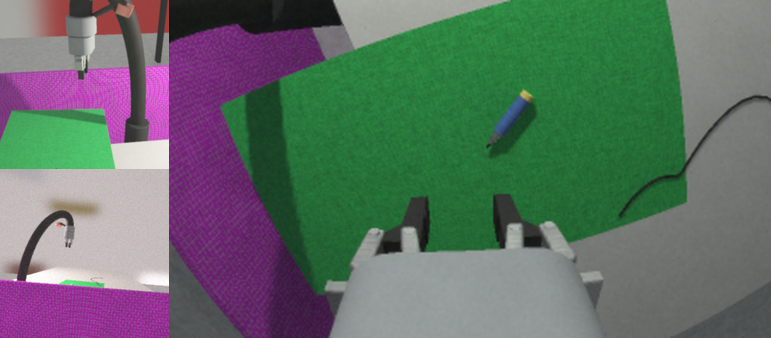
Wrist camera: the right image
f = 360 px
The marker: how far in front of the fingers, along the direction the hand points?
Options: 598 mm | 285 mm | 136 mm
Answer: 285 mm
So is the marker left of the fingers, or right of them?
Options: right | left
Answer: right
